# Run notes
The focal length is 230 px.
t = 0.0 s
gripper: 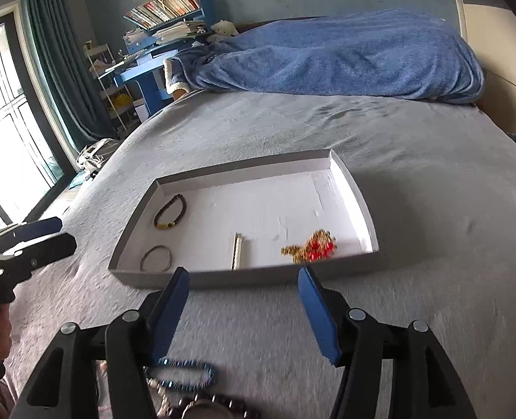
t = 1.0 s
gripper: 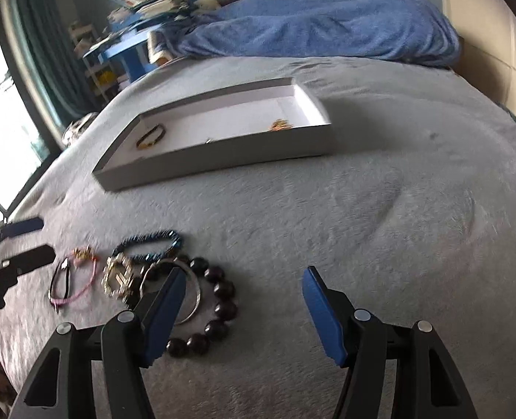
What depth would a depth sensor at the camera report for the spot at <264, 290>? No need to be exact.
The camera is 146 millimeters from the spot at <264, 290>.

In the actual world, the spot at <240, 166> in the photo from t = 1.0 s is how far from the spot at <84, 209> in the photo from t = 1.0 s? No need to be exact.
Just about 225 millimeters.

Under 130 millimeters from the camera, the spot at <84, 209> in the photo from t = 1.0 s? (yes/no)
No

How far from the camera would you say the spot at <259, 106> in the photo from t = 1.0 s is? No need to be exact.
Depth: 345 millimeters.

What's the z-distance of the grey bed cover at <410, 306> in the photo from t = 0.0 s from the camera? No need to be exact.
Somewhere near 165 millimeters.

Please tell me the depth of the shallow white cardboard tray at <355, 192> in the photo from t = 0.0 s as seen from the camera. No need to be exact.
Looks like 248 millimeters.

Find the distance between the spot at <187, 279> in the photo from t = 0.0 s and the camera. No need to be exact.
That's 110 millimeters.

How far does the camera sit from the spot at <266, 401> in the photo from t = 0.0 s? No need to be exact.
About 133 millimeters from the camera.

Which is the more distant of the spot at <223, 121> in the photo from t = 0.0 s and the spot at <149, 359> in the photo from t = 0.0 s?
The spot at <223, 121> in the photo from t = 0.0 s sits farther back.

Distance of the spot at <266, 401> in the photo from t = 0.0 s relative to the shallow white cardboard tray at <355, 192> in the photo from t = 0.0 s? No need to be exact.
I'd say 232 millimeters.

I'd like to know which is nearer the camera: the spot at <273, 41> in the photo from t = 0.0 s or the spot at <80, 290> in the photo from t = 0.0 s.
The spot at <80, 290> in the photo from t = 0.0 s is nearer the lens.

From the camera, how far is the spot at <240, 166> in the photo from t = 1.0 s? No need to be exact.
Somewhere near 241 millimeters.

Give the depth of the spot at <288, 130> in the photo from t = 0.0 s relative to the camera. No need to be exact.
Roughly 478 millimeters.

